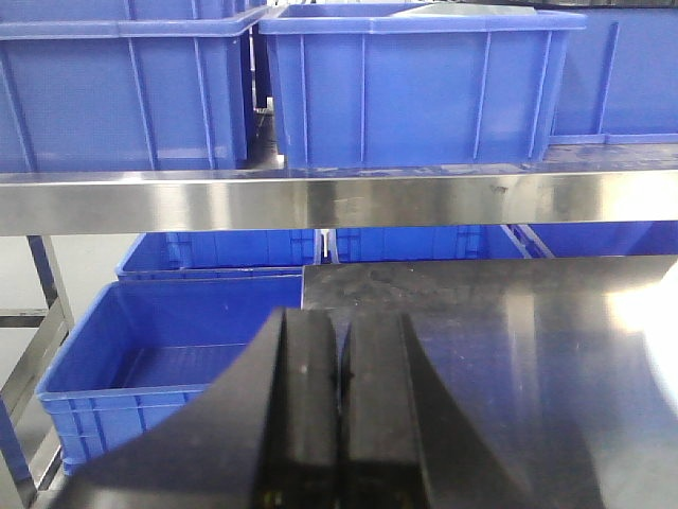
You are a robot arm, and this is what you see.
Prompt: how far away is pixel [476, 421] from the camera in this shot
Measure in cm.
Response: 38.5 cm

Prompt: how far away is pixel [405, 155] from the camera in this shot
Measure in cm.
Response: 62.4 cm

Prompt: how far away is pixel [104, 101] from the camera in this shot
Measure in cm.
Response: 57.0 cm

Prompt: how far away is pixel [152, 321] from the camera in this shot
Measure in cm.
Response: 111.2 cm

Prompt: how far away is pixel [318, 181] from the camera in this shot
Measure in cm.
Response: 56.3 cm

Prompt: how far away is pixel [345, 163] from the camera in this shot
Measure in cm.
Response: 62.5 cm

